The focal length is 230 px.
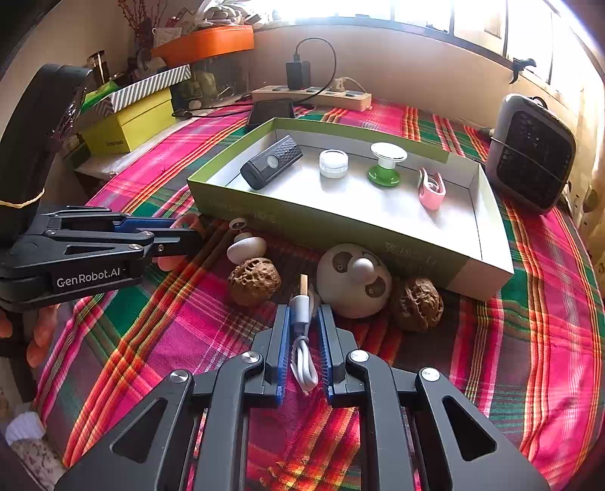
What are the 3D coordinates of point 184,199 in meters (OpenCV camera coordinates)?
(-0.116, -0.054, 0.207)

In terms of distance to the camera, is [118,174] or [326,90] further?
[326,90]

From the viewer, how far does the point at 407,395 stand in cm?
6.1

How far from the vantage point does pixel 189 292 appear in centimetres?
14.1

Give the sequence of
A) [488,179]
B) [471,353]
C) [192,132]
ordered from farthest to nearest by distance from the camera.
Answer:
[192,132], [488,179], [471,353]

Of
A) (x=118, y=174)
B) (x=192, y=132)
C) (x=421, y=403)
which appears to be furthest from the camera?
(x=192, y=132)

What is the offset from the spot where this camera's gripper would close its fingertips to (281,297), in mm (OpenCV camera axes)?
(-13, -11, 8)

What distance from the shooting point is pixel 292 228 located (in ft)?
0.496

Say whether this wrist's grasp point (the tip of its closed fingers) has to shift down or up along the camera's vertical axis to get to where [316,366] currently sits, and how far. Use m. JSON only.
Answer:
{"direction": "down", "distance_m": 0.023}

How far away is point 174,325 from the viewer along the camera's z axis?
12.6 cm

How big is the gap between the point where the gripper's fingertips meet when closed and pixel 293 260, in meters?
0.041

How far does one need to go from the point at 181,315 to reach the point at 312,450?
0.110 meters

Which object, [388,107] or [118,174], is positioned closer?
[118,174]

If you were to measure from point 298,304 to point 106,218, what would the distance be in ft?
0.482

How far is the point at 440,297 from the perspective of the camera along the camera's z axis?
0.354 ft

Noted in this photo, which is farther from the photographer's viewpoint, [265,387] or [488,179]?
[488,179]

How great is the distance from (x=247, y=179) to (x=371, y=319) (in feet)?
0.507

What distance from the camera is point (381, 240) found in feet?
0.414

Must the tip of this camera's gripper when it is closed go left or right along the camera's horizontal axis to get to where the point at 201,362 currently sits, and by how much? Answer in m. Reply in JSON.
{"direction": "left", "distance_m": 0.057}

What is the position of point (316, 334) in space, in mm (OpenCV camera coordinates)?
(8, 44, 120)

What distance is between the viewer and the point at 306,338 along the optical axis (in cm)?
10.8

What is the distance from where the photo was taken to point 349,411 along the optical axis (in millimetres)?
94

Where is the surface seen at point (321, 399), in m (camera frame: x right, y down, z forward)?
(0.010, 0.072, 0.099)

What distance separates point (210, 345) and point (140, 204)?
0.630 feet

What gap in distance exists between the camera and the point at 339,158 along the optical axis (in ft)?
0.661

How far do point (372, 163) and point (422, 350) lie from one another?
19.0cm

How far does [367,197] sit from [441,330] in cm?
12.4
